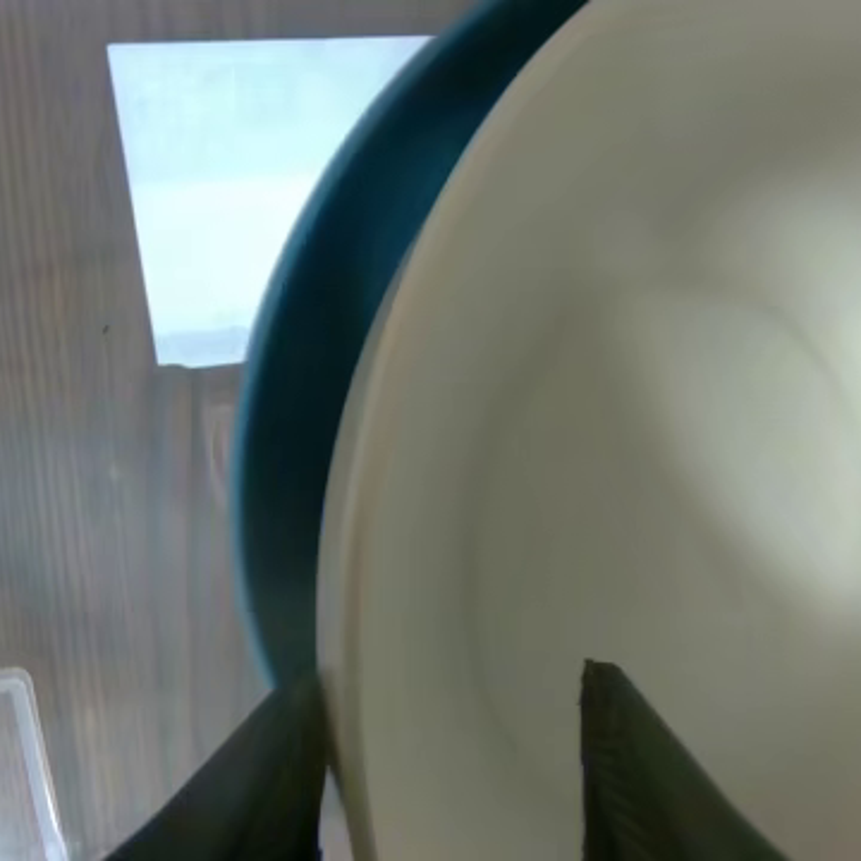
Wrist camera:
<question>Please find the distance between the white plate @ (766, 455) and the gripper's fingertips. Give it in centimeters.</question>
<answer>12.1 cm</answer>
